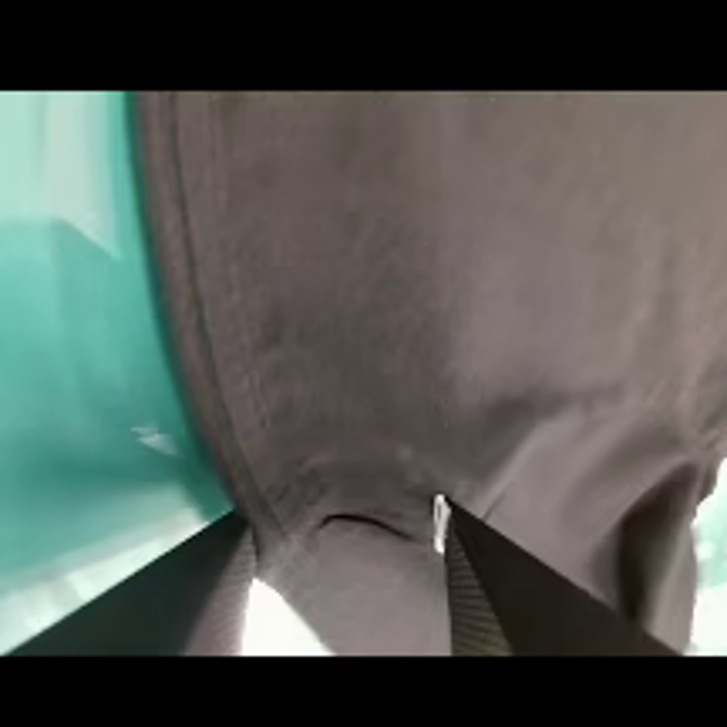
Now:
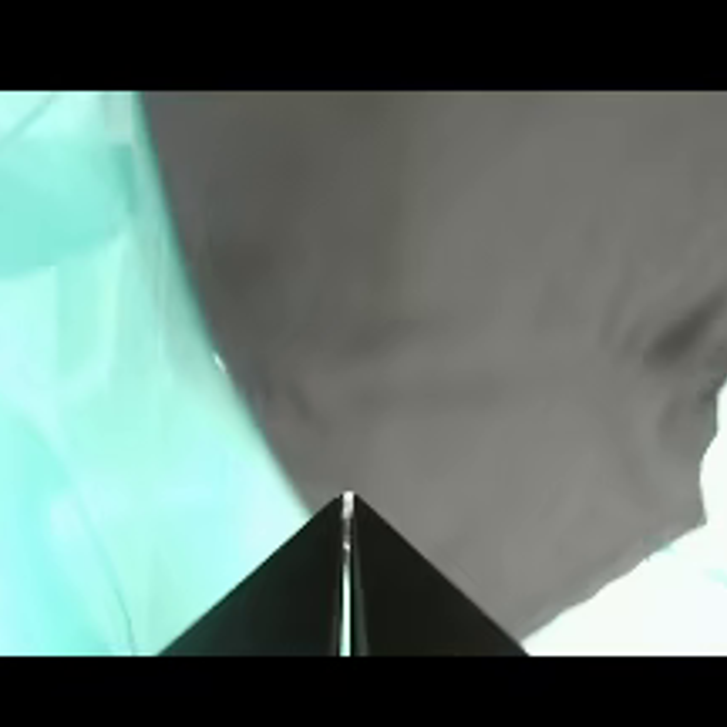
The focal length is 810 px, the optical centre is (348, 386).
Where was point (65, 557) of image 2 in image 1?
out of view
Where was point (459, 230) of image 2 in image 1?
out of view
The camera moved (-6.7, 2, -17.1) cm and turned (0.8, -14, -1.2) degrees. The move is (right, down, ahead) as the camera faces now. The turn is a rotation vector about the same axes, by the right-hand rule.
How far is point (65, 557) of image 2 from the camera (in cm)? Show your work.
Same point in image 1: out of view, so can't triangulate
Depth by eye ≈ 28.1 cm
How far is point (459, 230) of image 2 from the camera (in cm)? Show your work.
Same point in image 1: out of view, so can't triangulate
Depth by eye ≈ 28.8 cm
